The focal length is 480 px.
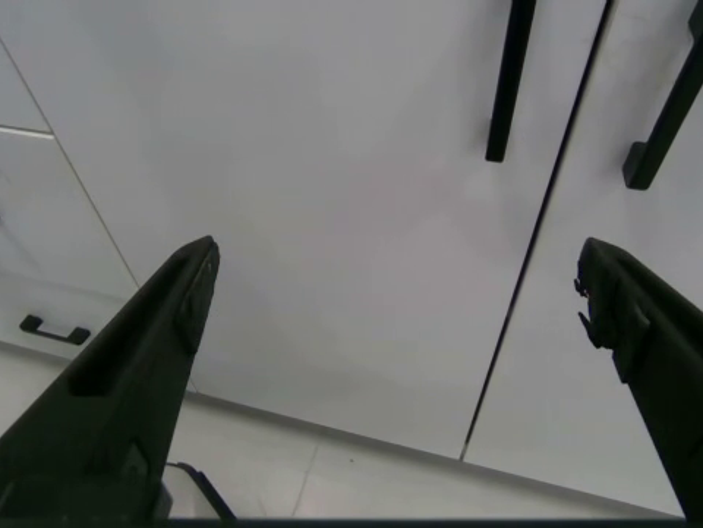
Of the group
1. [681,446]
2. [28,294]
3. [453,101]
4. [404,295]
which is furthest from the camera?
[28,294]

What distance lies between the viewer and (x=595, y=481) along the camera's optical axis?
1.876 ft

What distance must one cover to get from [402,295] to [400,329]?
52mm

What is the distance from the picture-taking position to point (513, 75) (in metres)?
0.238

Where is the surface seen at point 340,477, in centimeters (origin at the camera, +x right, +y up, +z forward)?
(-1.6, -31.5, 70.9)

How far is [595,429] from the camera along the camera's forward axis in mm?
487

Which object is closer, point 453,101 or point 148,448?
point 148,448

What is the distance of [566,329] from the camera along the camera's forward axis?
39.2 centimetres

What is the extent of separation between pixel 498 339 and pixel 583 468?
258 mm

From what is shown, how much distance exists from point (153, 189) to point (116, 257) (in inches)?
5.43

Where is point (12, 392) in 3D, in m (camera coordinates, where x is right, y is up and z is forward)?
(-0.572, -0.217, 0.828)

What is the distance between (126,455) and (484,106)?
10.19 inches

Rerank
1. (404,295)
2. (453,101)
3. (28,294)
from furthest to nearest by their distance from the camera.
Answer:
(28,294), (404,295), (453,101)

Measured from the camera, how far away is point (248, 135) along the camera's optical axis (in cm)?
34.5

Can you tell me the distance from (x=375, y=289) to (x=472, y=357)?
12.0 centimetres

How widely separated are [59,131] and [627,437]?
1.983 ft

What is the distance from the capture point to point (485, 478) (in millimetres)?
681

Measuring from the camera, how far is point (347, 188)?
353 millimetres

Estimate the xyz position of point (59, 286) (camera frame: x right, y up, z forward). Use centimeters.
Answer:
(-36.9, -2.9, 61.8)

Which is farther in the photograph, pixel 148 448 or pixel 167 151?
pixel 167 151

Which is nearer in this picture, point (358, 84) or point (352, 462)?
point (358, 84)

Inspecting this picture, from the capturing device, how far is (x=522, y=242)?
1.120 ft

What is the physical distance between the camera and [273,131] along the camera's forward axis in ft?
1.100
